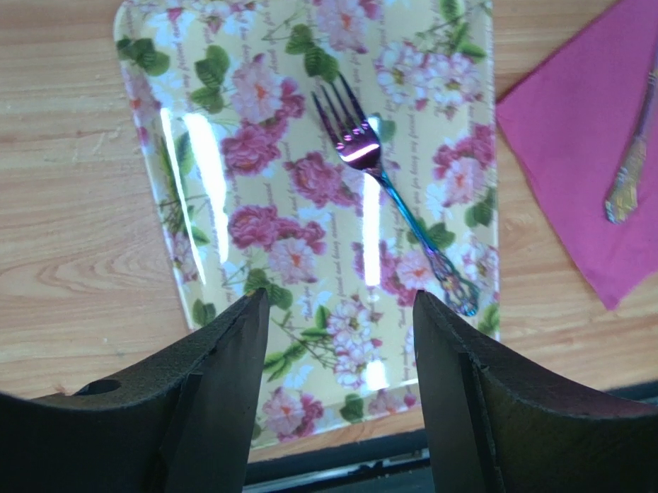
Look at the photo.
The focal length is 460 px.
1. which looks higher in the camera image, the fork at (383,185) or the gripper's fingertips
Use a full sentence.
In the camera image, the fork at (383,185) appears higher than the gripper's fingertips.
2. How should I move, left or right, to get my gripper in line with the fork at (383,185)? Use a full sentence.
To center on the fork at (383,185), the arm must translate right.
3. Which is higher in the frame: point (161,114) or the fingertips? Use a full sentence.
Point (161,114) is higher in the frame.
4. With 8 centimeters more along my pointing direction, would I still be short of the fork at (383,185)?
yes
